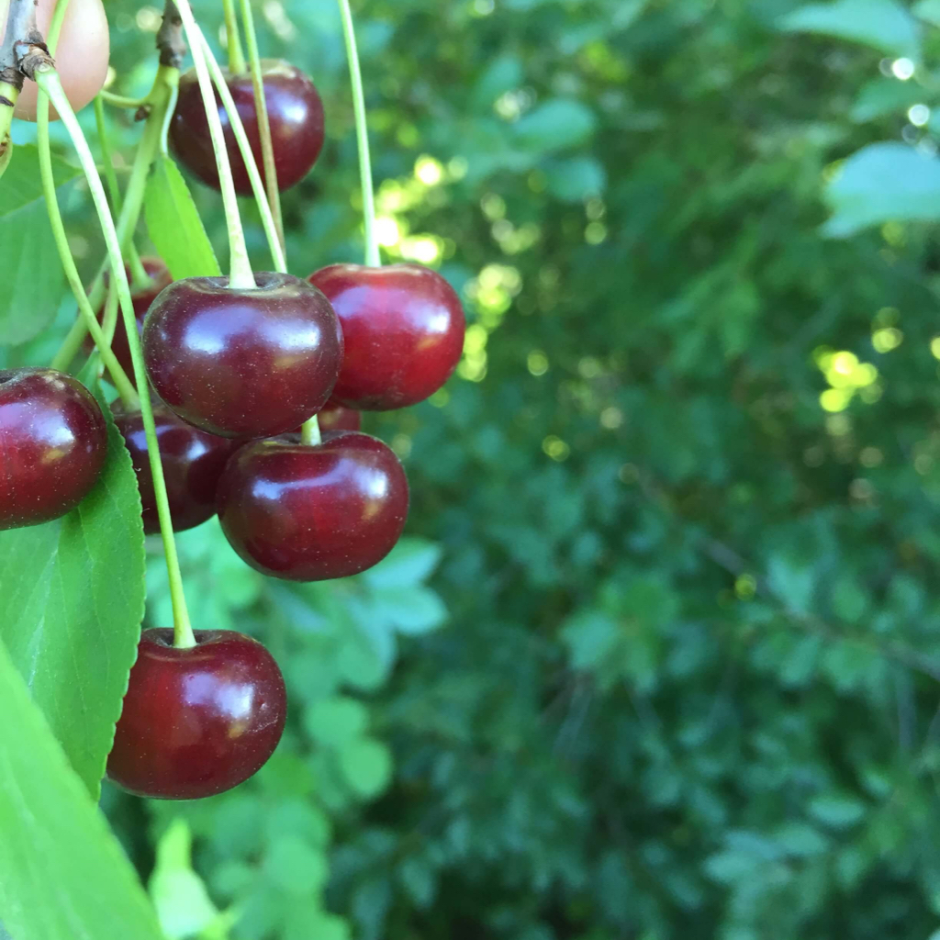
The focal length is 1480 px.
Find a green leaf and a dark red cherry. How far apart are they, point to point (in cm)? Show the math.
Green leaf: pixel (177, 224), depth ~ 16.6 cm
Dark red cherry: pixel (243, 352), depth ~ 14.5 cm
Offset in the image plane ~ 1.9 cm
Depth offset = 16.6 - 14.5 = 2.1 cm
Total distance = sqrt(offset in the image plane**2 + depth offset**2) = sqrt(1.9**2 + 2.1**2) = 2.8 cm
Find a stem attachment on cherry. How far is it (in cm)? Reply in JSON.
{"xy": [130, 327], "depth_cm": 14.7}
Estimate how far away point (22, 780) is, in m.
0.116
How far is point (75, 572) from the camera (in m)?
0.146
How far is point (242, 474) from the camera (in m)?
0.163
